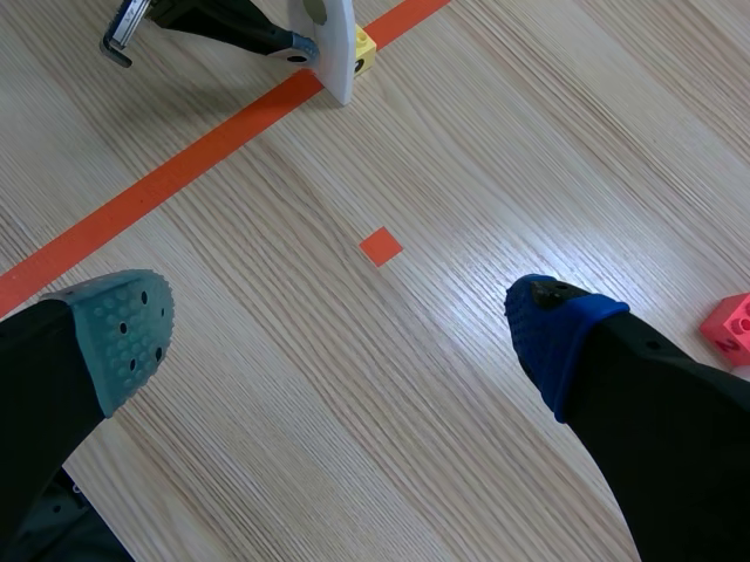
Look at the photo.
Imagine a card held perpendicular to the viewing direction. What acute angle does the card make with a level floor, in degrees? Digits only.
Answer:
15
